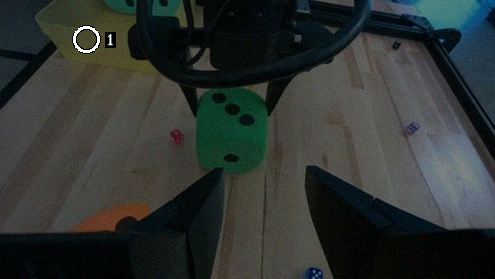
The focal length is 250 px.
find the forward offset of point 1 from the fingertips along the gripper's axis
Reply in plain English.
The axial distance from the jaws to point 1 is 29.4 centimeters.
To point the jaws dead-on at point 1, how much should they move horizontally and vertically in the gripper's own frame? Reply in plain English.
Depth aside, aligning with point 1 needs a move of 24.4 centimeters left and 6.4 centimeters up.
